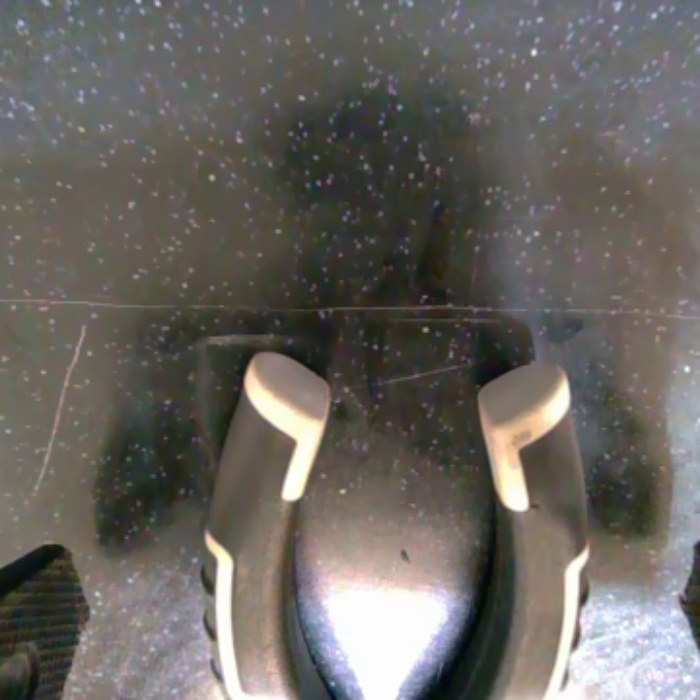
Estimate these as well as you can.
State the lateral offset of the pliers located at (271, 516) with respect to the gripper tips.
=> Left: 1.3 centimetres
